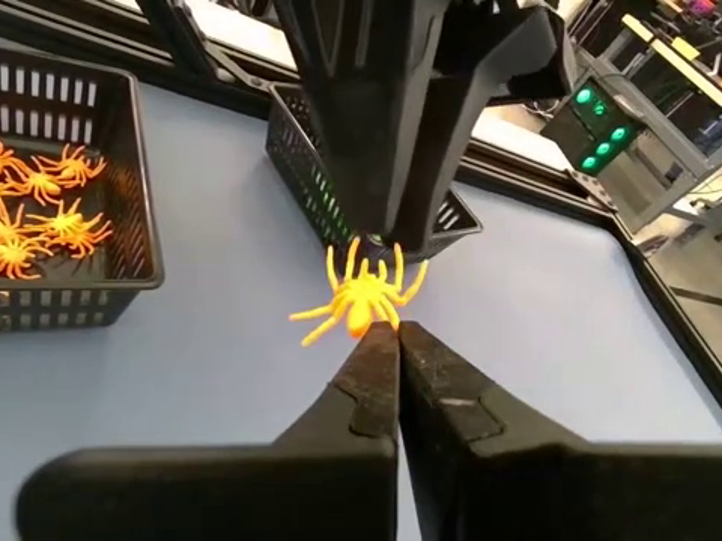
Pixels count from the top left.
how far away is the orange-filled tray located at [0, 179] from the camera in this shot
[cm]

The depth is 24.4 centimeters.

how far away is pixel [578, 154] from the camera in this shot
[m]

3.182 meters or so.

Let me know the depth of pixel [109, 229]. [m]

Roughly 0.256 meters from the viewpoint.

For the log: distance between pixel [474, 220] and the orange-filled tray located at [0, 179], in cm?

Somewhere around 28.9 centimeters.

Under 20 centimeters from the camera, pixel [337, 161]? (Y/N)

Y.

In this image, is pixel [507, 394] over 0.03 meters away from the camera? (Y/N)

Y.

